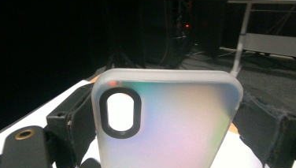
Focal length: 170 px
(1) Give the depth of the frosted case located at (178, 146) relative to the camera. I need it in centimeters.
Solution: ~9 cm.
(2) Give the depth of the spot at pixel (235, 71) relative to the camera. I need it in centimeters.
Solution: ~159 cm.
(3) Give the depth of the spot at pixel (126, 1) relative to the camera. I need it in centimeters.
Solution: ~132 cm.
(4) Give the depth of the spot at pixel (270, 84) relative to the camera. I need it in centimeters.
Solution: ~146 cm.
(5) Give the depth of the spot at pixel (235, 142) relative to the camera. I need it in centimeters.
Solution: ~35 cm.
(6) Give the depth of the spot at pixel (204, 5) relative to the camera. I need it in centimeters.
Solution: ~159 cm.
